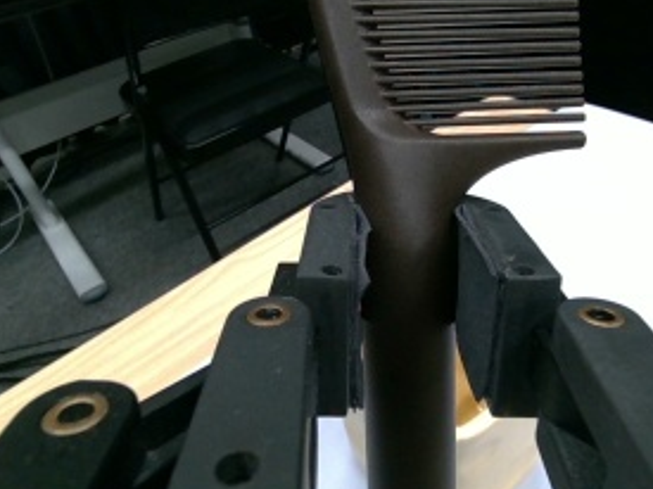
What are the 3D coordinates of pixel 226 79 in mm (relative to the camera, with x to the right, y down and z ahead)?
(-230, -386, 1221)

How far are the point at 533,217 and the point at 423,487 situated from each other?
34.3 cm

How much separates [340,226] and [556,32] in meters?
0.054

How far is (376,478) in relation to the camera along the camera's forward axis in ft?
0.366

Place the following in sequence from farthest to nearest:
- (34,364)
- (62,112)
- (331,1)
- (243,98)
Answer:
1. (62,112)
2. (34,364)
3. (243,98)
4. (331,1)

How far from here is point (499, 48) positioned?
0.094 metres

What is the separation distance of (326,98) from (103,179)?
965 millimetres

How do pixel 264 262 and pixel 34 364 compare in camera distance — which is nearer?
pixel 264 262

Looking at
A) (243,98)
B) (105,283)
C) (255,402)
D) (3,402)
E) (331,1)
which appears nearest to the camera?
(255,402)

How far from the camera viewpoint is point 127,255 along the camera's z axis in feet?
4.867

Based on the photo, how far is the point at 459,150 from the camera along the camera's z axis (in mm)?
95

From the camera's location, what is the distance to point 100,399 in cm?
6.4

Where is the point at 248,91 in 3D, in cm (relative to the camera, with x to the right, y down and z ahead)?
(-17.3, -34.3, 116.7)

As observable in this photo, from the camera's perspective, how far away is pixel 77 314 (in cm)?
134.0

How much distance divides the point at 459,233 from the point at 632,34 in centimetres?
120.1

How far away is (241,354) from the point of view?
66 mm

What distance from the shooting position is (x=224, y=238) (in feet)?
4.783

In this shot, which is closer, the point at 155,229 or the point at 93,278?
the point at 93,278

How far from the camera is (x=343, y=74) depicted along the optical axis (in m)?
0.098

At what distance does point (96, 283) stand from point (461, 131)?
4.601 feet

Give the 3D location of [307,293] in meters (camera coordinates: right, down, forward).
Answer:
(-0.003, 0.007, 0.079)

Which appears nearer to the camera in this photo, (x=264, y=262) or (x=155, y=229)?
(x=264, y=262)

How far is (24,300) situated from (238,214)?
0.587m
